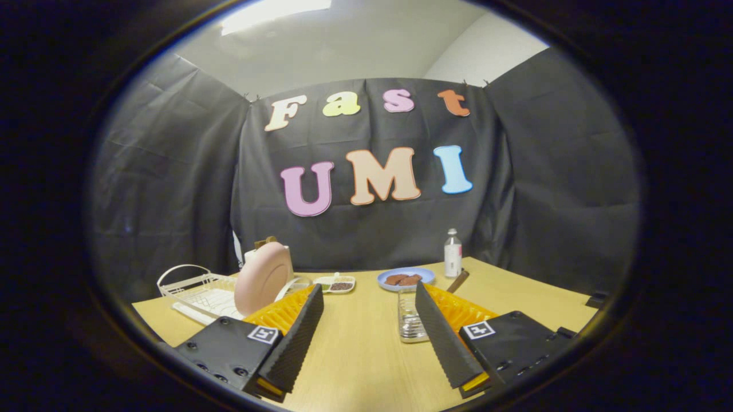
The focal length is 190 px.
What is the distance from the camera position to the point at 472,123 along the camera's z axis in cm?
93.7

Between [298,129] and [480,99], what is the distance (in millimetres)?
1250

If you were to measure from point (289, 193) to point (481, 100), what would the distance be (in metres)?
1.451

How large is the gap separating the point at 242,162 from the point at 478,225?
4.753 ft

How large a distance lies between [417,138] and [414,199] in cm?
40.7

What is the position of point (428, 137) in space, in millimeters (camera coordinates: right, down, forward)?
(328, -500, 951)

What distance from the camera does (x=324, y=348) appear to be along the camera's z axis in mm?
274

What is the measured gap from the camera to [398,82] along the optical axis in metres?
0.973

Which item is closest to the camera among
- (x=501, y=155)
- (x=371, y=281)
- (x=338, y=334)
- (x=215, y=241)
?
(x=338, y=334)

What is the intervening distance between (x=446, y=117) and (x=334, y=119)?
68.1 cm

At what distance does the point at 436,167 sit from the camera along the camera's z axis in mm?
945

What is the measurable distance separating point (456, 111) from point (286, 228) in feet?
4.323

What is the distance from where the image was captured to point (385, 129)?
0.960 m

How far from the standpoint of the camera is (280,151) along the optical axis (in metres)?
0.952

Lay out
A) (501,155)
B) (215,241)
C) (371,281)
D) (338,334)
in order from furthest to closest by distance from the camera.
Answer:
(501,155), (215,241), (371,281), (338,334)

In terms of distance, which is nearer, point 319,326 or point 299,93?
point 319,326

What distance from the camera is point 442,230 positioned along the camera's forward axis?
0.914m

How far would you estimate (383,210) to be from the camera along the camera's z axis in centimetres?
95.0

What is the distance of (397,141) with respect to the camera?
0.956 meters

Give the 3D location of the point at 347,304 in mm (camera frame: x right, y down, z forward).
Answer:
(-69, 303, 486)

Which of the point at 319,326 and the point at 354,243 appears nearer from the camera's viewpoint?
the point at 319,326

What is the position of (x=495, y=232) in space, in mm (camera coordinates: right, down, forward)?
(692, 122, 873)

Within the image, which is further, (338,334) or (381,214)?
(381,214)
